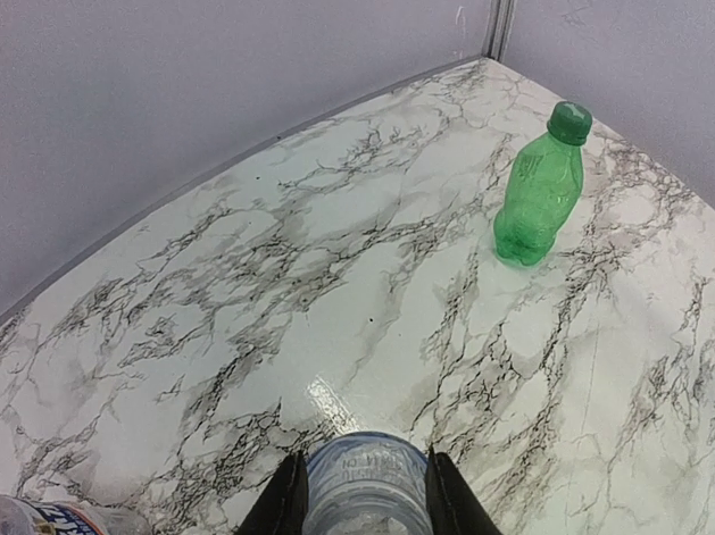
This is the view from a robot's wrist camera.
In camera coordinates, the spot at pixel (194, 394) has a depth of 29 centimetres.
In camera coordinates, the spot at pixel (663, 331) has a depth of 30 centimetres.
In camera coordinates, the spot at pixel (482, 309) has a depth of 32 centimetres.
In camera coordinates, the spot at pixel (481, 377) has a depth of 29 centimetres.
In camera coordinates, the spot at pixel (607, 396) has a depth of 27 centimetres.
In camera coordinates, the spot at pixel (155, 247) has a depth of 38 centimetres.
